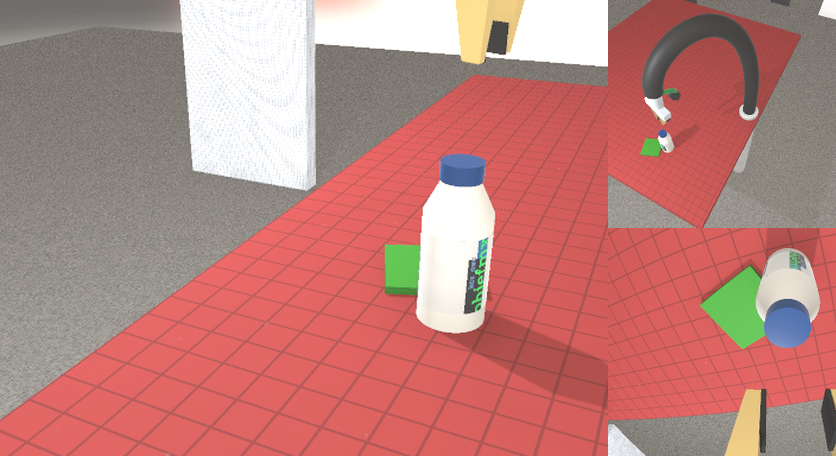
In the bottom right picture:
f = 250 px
Query: The bottle seen at column 787, row 298 from the tile seen at column 737, row 307, distance? A rough figure will do.
Result: 0.13 m
Query: Quick one: the tile seen at column 737, row 307 nearer the lens than the spot at pixel column 800, row 290? Reply YES or NO.
Result: NO
Query: Estimate how far from the lens the bottle seen at column 787, row 298 is. A rough figure will do.
Result: 0.16 m
Query: Distance of the spot at pixel column 663, row 373 from the lens? A rough figure will do.
Result: 0.38 m
Query: I need to know which is nearer the camera, the spot at pixel column 805, row 405 or the spot at pixel column 760, row 340.
Result: the spot at pixel column 760, row 340
Query: which of the spot at pixel column 620, row 359 and the spot at pixel column 729, row 326 does the camera see from farther away
Result: the spot at pixel column 620, row 359
